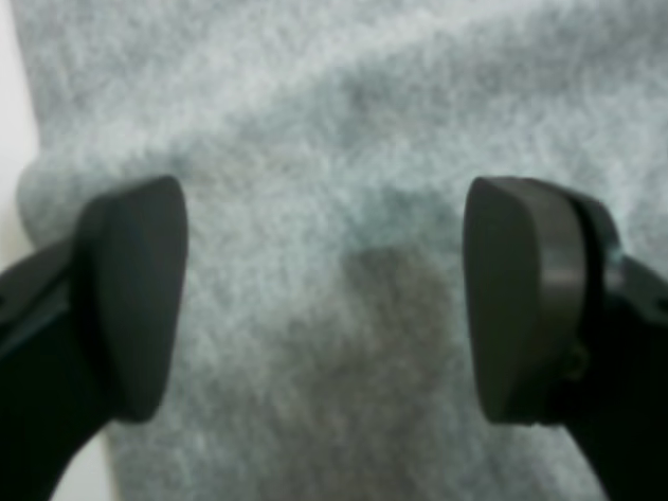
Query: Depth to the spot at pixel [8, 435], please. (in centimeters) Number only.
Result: 7.0
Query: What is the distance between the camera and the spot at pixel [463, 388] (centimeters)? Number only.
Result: 12.7
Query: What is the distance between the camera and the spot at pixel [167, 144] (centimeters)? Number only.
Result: 15.8
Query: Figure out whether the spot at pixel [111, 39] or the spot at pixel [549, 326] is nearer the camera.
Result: spot at pixel [549, 326]
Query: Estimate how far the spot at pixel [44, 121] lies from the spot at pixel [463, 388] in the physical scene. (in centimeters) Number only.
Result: 14.3
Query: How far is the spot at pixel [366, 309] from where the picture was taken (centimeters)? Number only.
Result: 13.6
